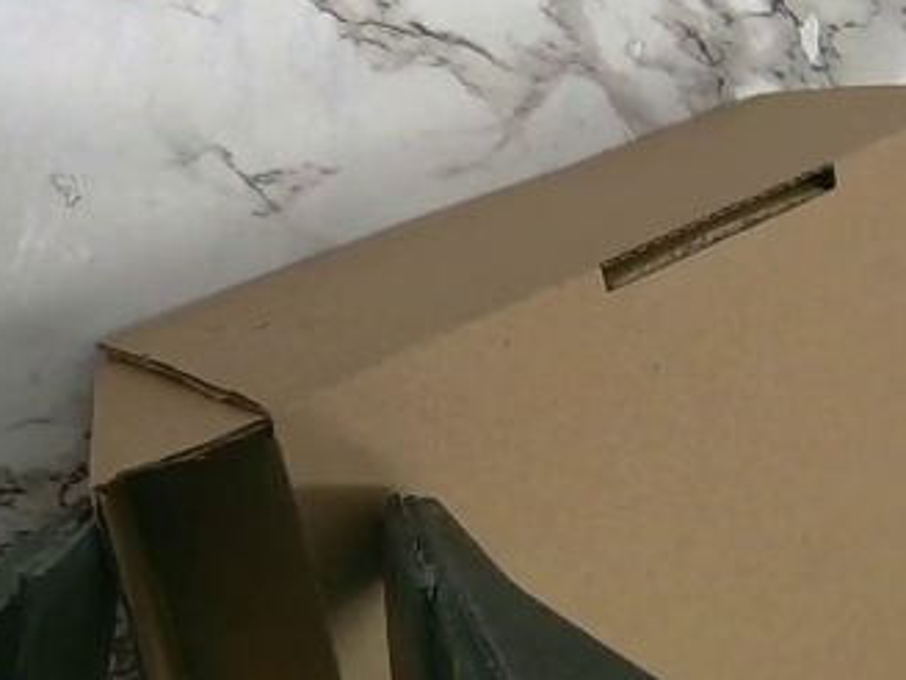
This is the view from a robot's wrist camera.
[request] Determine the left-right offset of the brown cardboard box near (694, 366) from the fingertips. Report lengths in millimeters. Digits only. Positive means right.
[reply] 72
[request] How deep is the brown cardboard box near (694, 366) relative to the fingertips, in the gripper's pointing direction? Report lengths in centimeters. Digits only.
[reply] 3.5
